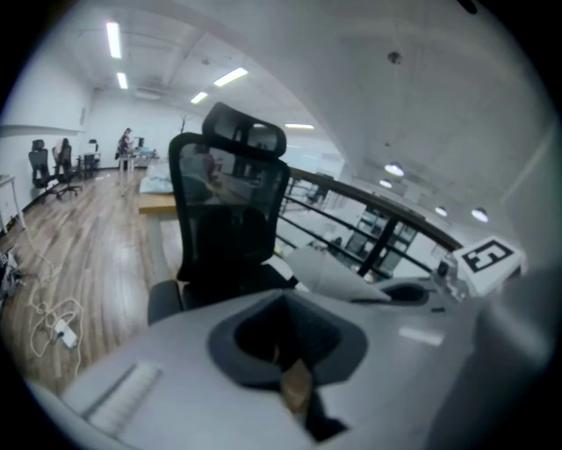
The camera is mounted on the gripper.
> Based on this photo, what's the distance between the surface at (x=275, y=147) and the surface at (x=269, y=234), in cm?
Best guess: 41.2cm.
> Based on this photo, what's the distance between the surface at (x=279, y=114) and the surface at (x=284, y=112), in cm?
Best guess: 31.5cm.
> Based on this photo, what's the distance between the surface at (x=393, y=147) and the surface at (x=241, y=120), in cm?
Best guess: 450.6cm.
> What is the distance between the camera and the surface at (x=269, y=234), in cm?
The depth is 65.6cm.
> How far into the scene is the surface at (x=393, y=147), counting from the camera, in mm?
2809mm.
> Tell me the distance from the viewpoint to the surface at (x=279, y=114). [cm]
390.6cm.
